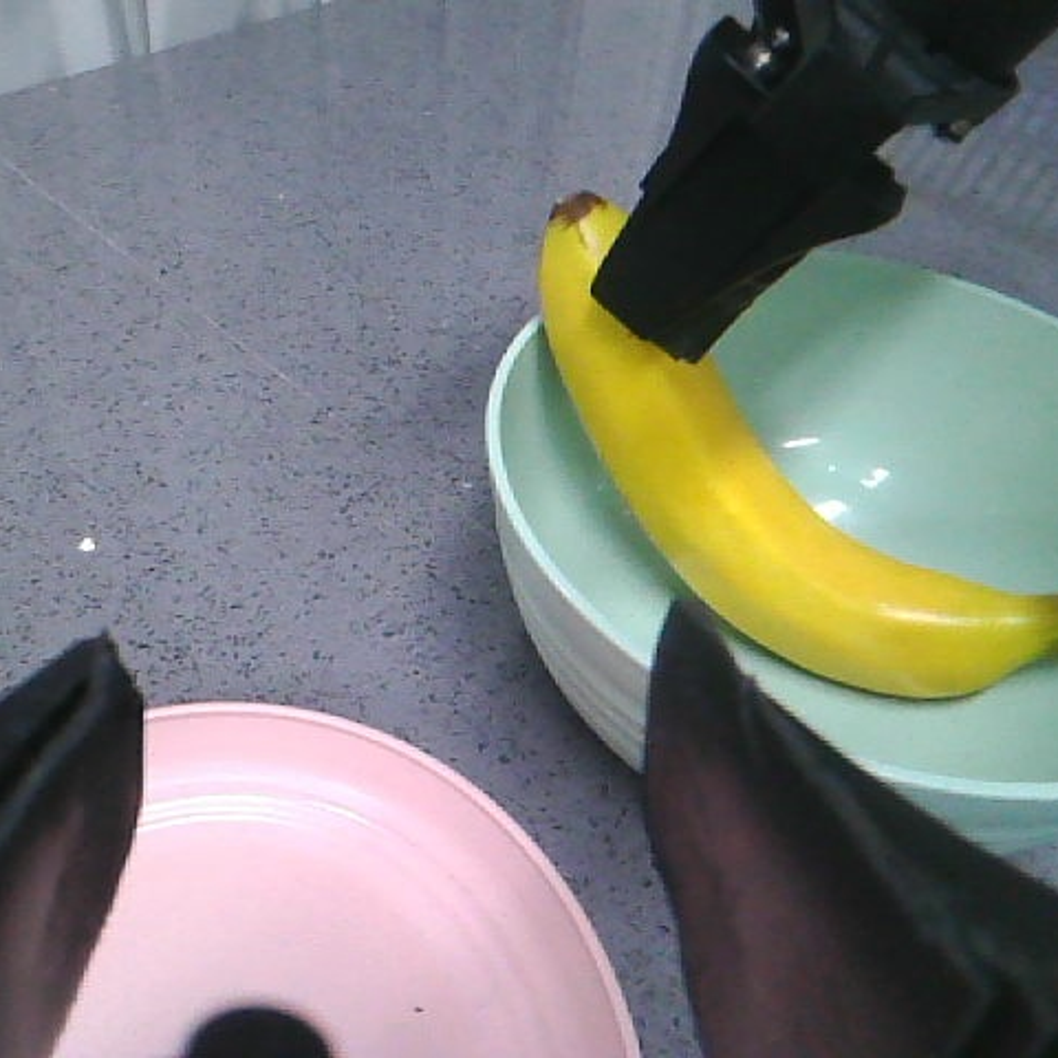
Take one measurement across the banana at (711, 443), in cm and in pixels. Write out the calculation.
Real size ≈ 16.2 cm
Edge pixels: (543, 316), (1010, 671)
Apparent size = sqrt((1010 - 543)^2 + (671 - 316)^2) = 587 px
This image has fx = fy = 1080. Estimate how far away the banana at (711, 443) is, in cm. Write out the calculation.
Distance = focal length * real size / apparent size = 1080 * 16.2 / 587 = 29.8 cm
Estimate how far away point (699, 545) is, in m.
0.311
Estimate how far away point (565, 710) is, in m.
0.328
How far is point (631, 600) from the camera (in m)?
0.341
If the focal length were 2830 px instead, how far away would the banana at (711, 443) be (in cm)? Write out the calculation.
Distance = focal length * real size / apparent size = 2830 * 16.2 / 587 = 78.1 cm
